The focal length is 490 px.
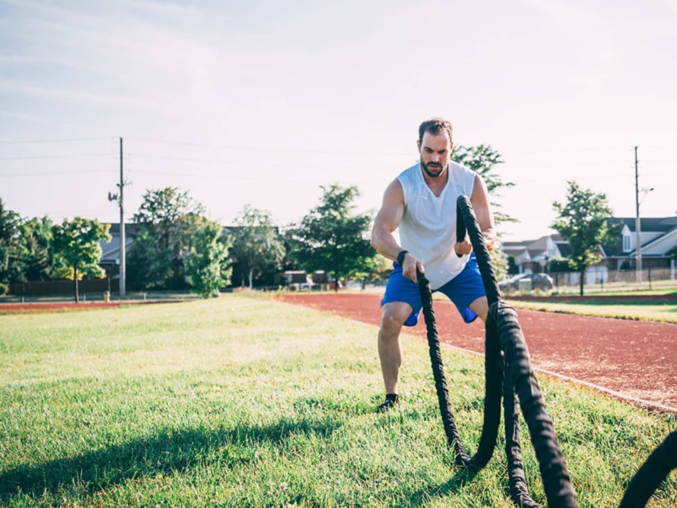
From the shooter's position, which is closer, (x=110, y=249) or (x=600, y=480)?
(x=600, y=480)

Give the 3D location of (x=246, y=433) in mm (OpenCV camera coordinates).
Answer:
(-682, 1336, 3629)

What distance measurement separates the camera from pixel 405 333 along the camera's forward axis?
420 inches

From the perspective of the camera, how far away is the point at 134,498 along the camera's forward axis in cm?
265

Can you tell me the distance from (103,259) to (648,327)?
66920 millimetres

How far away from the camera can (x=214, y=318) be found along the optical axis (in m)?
15.4

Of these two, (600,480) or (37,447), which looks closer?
(600,480)

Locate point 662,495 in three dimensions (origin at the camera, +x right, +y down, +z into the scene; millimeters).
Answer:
(1693, 1258, 2579)

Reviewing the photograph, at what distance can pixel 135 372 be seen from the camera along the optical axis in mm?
6427

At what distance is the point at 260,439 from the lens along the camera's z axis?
3.51 m

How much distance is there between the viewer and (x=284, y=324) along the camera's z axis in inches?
497

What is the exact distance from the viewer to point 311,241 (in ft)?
178

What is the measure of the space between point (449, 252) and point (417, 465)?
179 cm

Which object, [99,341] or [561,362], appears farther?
[99,341]

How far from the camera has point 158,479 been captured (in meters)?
2.89

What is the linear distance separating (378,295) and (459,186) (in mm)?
31992

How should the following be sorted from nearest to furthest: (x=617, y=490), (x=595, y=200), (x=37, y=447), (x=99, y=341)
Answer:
1. (x=617, y=490)
2. (x=37, y=447)
3. (x=99, y=341)
4. (x=595, y=200)

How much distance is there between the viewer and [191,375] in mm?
6010

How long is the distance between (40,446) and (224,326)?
906 cm

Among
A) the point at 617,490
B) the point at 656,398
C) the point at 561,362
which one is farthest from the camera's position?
the point at 561,362

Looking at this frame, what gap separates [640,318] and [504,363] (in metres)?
12.7

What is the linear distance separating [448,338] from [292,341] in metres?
3.24

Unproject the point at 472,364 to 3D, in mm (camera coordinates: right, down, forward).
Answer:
(1657, 1371, 6082)
